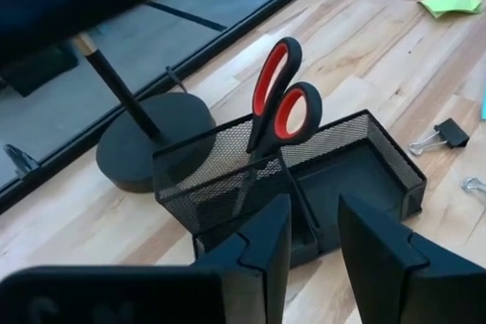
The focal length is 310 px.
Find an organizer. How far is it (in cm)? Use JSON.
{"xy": [350, 161], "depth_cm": 34.1}
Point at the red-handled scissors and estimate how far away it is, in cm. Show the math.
Pixel: (274, 98)
Endpoints: (282, 145), (294, 39)
Apparent size = sqrt((294 - 282)**2 + (145 - 39)**2) = 107 px
True size ~ 7.3 cm
Distance = focal length * true size / apparent size = 310 * 7.3 / 107 = 21.1 cm
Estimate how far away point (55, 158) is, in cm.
41.2
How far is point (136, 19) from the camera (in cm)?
266.8
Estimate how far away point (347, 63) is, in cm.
45.1
